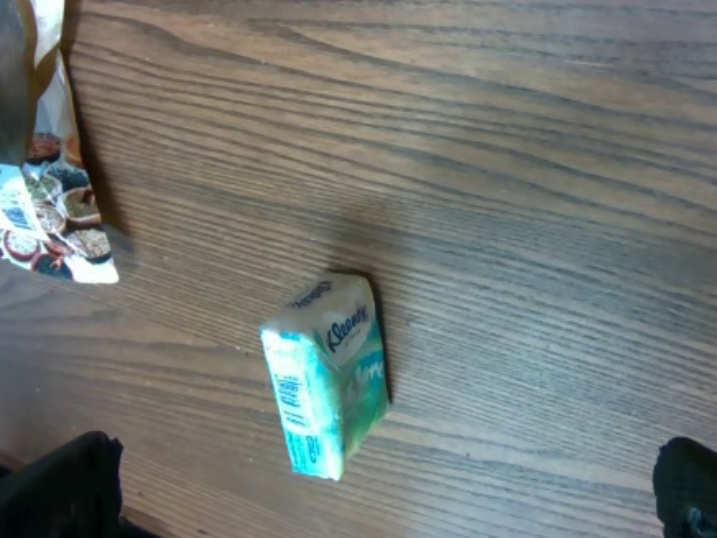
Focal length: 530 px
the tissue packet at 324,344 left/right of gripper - left
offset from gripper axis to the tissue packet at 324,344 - left by 29 mm / down by 39 mm
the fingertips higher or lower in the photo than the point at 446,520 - higher
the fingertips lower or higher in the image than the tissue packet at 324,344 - lower
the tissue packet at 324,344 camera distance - 202 mm
